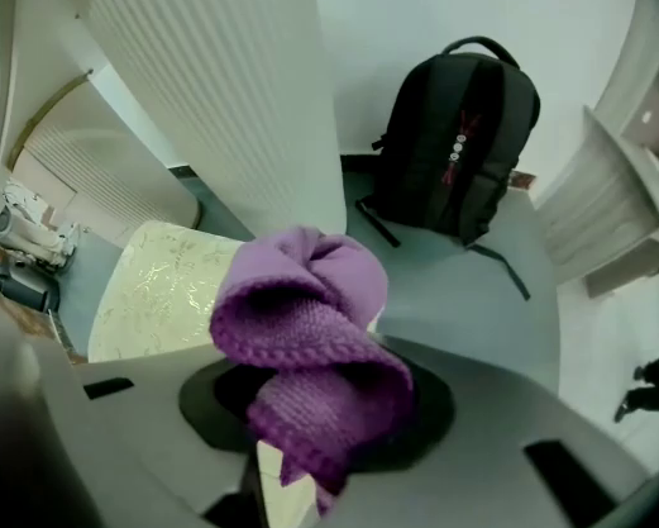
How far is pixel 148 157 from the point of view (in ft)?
1.51

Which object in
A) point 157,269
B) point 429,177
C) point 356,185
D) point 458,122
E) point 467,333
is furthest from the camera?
point 356,185

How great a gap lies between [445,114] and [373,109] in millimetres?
302

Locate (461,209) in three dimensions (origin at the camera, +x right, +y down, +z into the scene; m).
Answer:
(0.328, -0.126, 0.412)

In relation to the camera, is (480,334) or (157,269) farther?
(480,334)

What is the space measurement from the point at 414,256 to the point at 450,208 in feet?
0.58

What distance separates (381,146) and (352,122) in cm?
13.3

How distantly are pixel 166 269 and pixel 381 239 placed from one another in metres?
0.56

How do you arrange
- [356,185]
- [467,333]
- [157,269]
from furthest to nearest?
1. [356,185]
2. [467,333]
3. [157,269]

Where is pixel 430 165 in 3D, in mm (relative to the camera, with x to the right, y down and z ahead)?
(226, -209, 359)

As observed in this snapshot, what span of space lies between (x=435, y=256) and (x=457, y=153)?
0.977 feet

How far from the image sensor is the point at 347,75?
0.37m

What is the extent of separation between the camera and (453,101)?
9.16 inches

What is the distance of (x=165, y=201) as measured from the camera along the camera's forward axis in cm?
55.5

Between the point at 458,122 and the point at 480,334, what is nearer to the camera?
the point at 458,122

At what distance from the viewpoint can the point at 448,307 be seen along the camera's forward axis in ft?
1.64

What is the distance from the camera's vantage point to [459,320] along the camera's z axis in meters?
0.48

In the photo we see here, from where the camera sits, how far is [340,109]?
18.79 inches

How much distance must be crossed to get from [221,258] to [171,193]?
0.72 metres

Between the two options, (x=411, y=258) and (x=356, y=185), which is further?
(x=356, y=185)

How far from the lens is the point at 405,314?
51.4 centimetres

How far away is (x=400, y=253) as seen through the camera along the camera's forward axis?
572 mm

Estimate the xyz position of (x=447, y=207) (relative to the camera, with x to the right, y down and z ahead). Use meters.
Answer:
(0.347, -0.158, 0.497)
